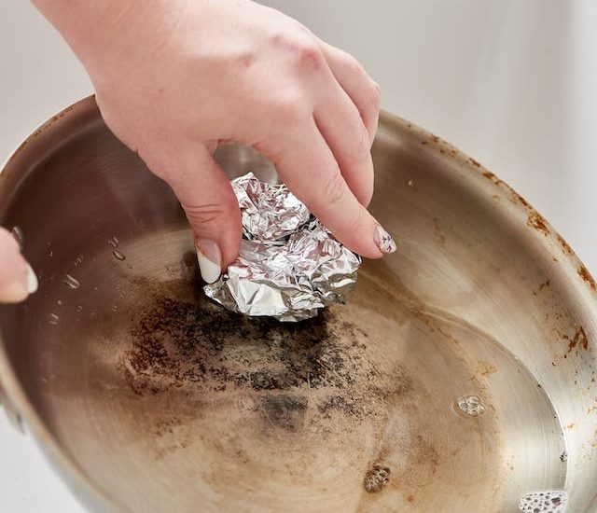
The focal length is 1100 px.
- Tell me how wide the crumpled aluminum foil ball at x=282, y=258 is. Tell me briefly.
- 2.4 inches
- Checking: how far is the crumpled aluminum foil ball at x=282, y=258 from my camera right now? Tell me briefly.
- 17.3 inches, roughly.
